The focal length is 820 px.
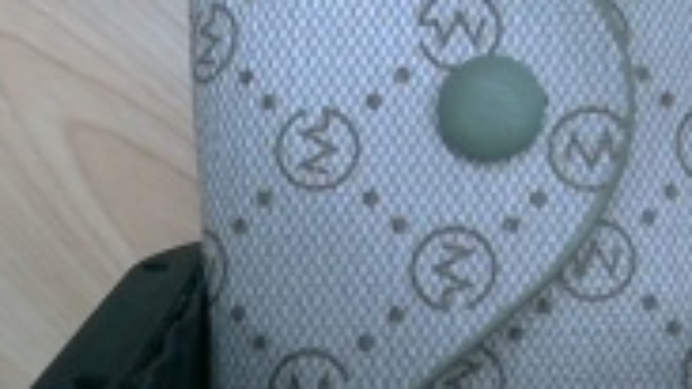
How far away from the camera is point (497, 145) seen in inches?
3.15

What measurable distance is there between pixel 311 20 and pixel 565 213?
0.103 feet

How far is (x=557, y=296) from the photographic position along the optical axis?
0.08 m

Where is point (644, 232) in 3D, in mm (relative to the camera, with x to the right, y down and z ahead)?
(30, 4, 82)

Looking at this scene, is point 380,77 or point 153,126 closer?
point 380,77

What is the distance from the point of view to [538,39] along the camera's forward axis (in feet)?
0.27

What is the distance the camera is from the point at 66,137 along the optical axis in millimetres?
196

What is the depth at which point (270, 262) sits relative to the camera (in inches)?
3.29

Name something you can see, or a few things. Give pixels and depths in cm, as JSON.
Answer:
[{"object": "grey patterned pouch", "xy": [463, 149], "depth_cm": 8.0}, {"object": "snap button", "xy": [493, 107], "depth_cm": 7.9}]

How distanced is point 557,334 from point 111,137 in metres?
0.14

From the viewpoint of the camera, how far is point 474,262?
0.08 m

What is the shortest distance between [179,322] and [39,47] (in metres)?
0.14

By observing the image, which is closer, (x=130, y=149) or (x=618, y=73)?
(x=618, y=73)

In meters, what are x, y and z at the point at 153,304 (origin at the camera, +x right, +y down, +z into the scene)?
(-0.019, 0.011, 0.084)

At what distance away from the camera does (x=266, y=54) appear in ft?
0.27

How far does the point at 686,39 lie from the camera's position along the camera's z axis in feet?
0.27

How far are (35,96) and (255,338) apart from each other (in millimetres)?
134
